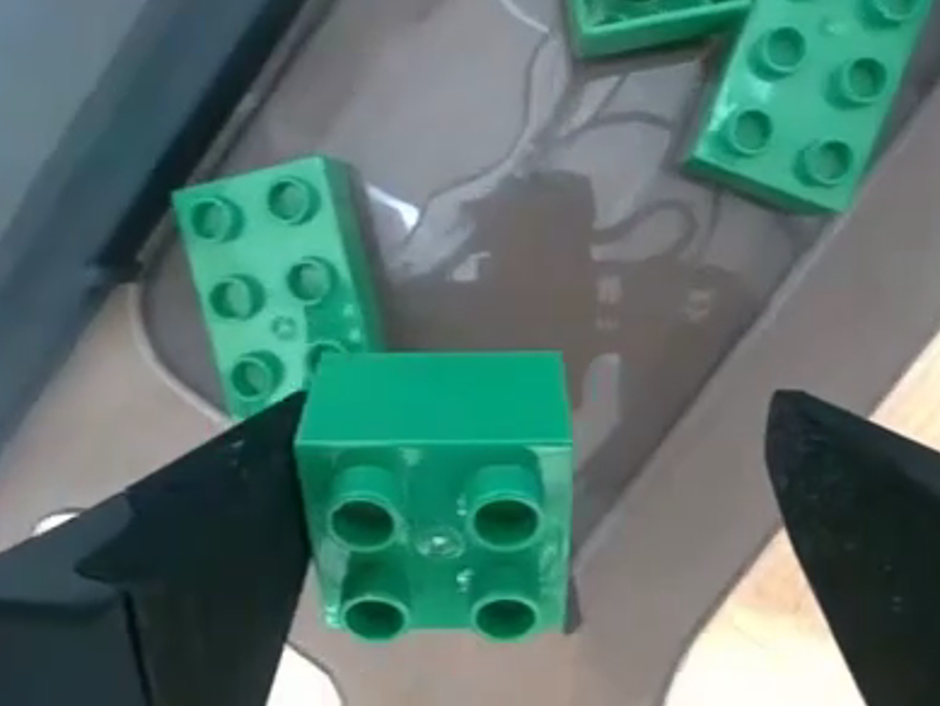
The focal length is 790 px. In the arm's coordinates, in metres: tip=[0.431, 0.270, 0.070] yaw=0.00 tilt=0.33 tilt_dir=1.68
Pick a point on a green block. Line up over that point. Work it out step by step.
Green block: at (436, 525)
Going straight down, the gripper lands at: (554, 439)
Error right in the image: about -0.015 m
Error up in the image: about -0.007 m
Image right, in the arm's axes = (cos(yaw), sin(yaw)) = (cos(0.00), sin(0.00)) = (1.000, 0.000)
Image up, in the arm's axes = (-sin(yaw), cos(yaw)) = (0.000, 1.000)
Move = error right * image right + error up * image up = -0.015 * (1.000, 0.000) + (-0.007) * (0.000, 1.000) = (-0.015, -0.007) m
New position = tip + move = (0.431, 0.270) + (-0.015, -0.007) = (0.416, 0.263) m
Length of the move = sqrt((-0.015)^2 + (-0.007)^2) = 0.017 m
Lined up to begin with (within 0.02 m)? 0.017 < 0.02, so yes
